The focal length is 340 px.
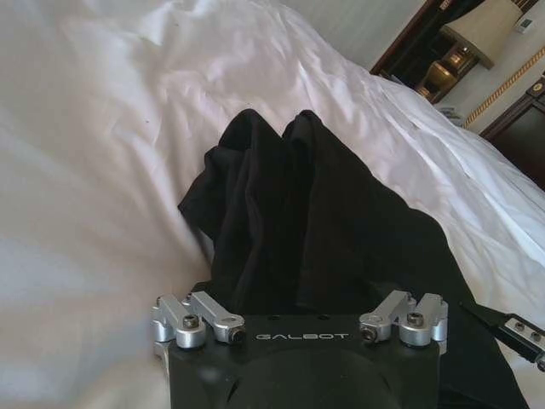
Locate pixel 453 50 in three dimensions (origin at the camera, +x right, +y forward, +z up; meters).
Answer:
(1.238, 2.301, 1.094)

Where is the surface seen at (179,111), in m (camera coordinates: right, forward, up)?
(-0.078, 0.278, 0.081)

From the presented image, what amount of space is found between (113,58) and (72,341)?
0.236 m

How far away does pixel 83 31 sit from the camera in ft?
0.915

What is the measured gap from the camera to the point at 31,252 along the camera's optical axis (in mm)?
139

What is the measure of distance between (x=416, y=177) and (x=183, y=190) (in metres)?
0.510

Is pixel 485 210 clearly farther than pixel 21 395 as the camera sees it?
Yes

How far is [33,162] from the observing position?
165 millimetres

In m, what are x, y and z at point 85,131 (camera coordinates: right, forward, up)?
(-0.115, 0.204, 0.047)

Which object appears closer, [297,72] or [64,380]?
[64,380]

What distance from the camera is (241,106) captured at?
1.207 ft

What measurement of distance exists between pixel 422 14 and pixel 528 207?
9.809 feet

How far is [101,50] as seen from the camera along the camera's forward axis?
0.276 metres

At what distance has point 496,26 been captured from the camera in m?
2.040

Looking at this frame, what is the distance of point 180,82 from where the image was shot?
32.0 cm

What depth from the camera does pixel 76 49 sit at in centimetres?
25.5

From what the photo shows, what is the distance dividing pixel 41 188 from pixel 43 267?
0.139 feet

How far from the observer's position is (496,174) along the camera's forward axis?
0.947 meters

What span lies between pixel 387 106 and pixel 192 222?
1.008 m

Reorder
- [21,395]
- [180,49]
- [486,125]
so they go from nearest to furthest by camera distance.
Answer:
[21,395] → [180,49] → [486,125]

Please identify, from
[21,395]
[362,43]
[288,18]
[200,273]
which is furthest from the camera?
[362,43]

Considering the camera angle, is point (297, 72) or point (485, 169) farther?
point (485, 169)

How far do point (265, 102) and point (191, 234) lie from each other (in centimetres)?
27.9
